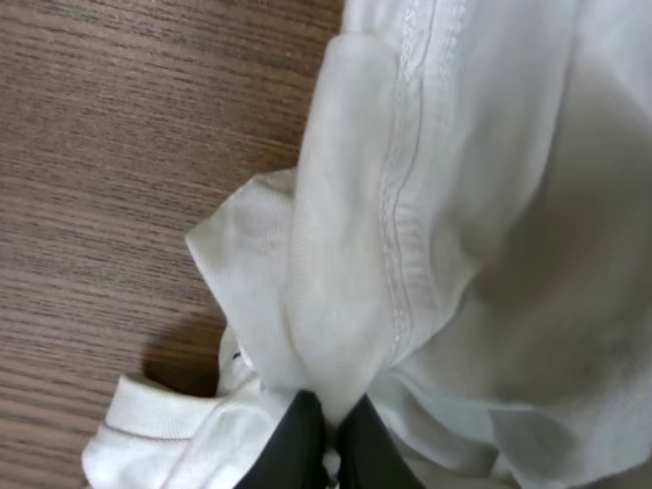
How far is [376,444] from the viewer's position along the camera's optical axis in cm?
6.5

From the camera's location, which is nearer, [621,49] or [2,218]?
[621,49]

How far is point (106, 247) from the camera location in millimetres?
120

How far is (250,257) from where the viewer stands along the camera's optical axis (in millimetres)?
103

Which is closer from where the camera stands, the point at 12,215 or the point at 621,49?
the point at 621,49

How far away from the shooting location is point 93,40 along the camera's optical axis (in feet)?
0.337

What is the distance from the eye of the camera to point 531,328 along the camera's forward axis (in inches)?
4.26

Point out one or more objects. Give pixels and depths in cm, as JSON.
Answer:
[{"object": "white shirt", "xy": [512, 204], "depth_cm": 10.5}]

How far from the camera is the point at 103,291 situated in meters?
0.125

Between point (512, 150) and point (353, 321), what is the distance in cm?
5.4

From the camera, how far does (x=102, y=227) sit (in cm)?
11.8

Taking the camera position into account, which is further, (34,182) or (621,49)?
(34,182)

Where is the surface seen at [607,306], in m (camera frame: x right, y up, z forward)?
(0.068, -0.015, 0.105)

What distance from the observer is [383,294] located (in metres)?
0.103

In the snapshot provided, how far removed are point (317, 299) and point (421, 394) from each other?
0.040m

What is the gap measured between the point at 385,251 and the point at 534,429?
5.9 cm

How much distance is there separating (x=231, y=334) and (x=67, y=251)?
1.96 inches

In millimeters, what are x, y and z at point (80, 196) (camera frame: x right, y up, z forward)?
(-64, 13, 115)
